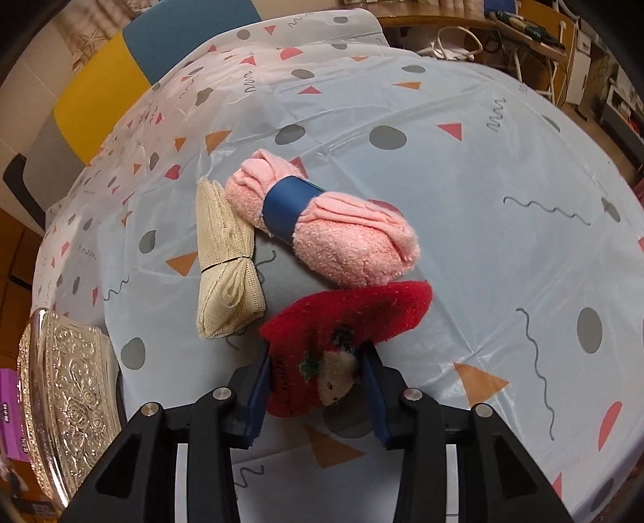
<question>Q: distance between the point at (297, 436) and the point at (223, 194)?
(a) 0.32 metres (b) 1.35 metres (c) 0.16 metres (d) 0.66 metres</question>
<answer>(c) 0.16 metres</answer>
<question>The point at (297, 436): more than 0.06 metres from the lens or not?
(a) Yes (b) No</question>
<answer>(a) Yes</answer>
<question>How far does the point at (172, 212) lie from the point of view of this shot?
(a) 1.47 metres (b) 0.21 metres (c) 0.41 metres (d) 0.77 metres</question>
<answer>(b) 0.21 metres</answer>
